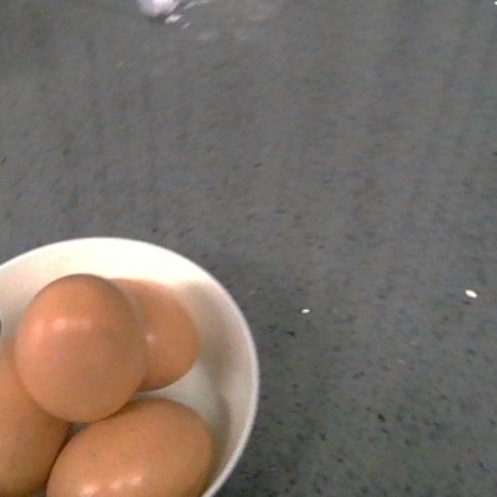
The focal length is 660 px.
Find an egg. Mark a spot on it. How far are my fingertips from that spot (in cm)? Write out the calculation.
Where the fingertips would meet: pixel (248, 312), depth ≈ 10.0 cm
Egg: pixel (80, 338), depth ≈ 19.6 cm
Forward = object depth − fingertip depth = 19.6 − 10.0 = 9.6 cm
Right of the fingertips ≈ -4.2 cm
Down from the fingertips ≈ 2.9 cm
Straight-line distance = √(forward² + right² + down²) = √(9.6² + (-4.2)² + 2.9²) = 10.9 cm
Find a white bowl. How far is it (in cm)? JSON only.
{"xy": [219, 386], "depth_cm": 24.0}
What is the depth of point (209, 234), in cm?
32.8
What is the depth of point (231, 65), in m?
0.44
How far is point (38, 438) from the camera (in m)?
0.21
